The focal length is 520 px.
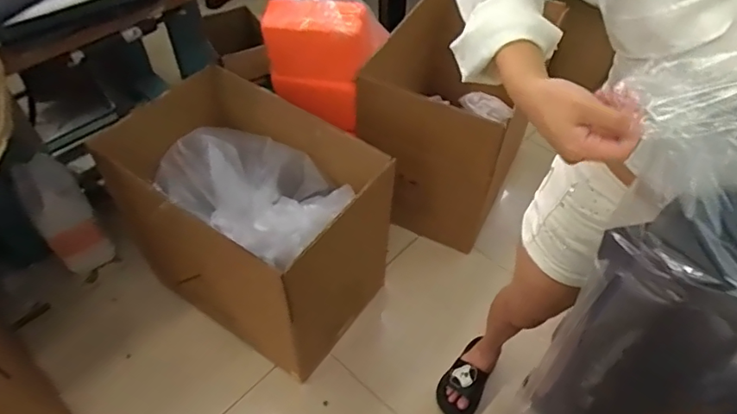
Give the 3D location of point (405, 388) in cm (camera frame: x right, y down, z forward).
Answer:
(10.3, 51.0, 143.6)

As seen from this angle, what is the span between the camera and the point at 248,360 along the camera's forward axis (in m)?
1.473

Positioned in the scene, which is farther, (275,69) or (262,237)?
(275,69)

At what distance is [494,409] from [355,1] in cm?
113.9

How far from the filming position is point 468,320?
1592mm

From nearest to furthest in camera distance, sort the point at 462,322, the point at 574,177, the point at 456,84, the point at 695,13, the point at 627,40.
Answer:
the point at 695,13
the point at 627,40
the point at 574,177
the point at 462,322
the point at 456,84

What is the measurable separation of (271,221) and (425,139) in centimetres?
53.3

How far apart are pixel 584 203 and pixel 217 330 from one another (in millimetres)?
1131

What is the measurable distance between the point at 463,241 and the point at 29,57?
127.8cm

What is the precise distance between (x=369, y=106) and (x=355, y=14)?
0.789 feet

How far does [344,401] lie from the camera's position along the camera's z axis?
1436 mm

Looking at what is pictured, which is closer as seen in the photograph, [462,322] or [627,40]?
[627,40]

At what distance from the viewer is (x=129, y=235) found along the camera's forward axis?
159.5cm

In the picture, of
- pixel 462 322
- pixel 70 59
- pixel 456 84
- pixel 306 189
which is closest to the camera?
pixel 70 59

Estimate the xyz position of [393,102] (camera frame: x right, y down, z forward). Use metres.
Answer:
(0.071, -0.288, 1.455)

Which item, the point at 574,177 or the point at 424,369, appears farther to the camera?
the point at 424,369

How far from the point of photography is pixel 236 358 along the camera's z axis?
148.3cm

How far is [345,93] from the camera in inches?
62.47

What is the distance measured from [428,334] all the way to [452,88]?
0.984 metres

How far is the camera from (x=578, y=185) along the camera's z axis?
0.698 m

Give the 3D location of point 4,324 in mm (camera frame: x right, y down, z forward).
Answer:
(-1010, 329, 1470)

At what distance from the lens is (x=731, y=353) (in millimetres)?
489

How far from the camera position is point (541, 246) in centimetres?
79.4
